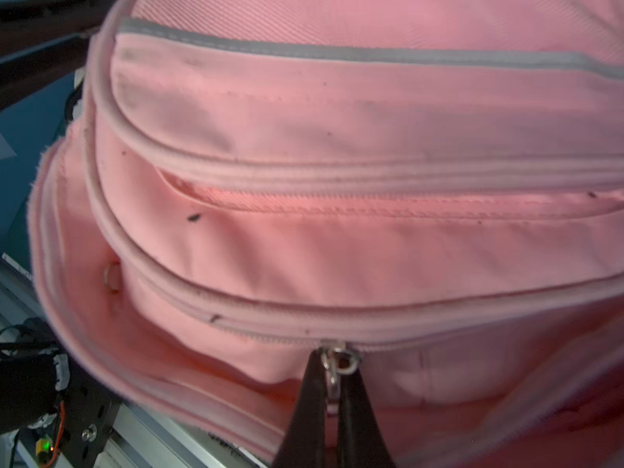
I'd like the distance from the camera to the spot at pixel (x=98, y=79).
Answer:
8.9 centimeters
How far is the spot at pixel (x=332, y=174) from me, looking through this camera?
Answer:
7.8 centimeters
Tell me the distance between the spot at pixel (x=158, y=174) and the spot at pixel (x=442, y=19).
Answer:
12.0 centimeters
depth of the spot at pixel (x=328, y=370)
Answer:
7.8 centimeters
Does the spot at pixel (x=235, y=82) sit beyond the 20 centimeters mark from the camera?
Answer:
No
